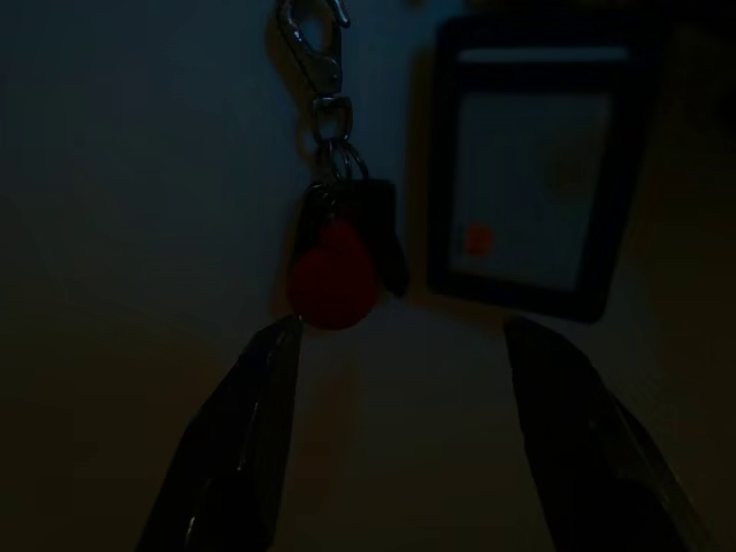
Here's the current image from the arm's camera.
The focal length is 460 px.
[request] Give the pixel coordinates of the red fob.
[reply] <335, 273>
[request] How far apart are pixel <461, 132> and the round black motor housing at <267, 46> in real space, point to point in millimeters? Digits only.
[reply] Not found.
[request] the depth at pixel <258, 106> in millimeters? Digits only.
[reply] 158
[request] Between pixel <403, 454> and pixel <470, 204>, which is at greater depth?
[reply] pixel <403, 454>
